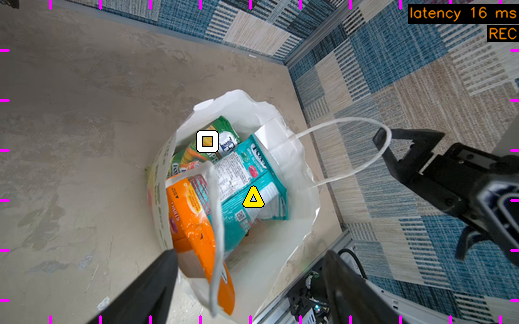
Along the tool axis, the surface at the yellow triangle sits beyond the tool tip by 16.7 cm.
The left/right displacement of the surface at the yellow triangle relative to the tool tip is 0.3 cm to the right.
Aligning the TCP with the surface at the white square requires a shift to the left.
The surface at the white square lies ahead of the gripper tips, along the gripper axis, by 19.5 cm.
